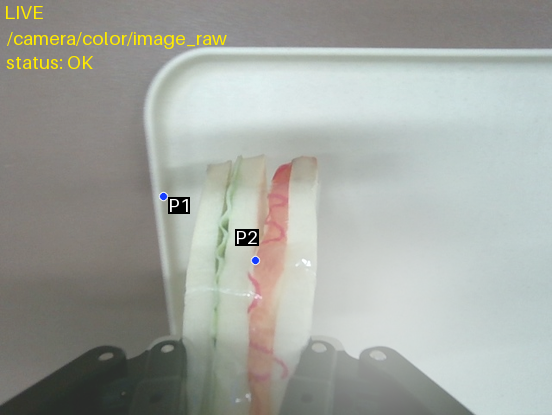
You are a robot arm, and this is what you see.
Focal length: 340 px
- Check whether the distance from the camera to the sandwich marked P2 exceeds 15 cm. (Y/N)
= N
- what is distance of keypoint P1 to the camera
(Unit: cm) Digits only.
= 18.7
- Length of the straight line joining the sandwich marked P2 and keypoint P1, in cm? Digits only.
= 9.5
